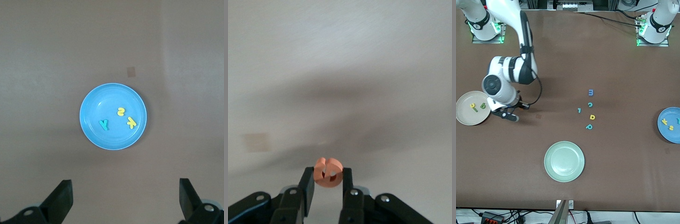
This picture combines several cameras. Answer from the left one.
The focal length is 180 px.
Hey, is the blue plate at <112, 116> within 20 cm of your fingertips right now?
nope

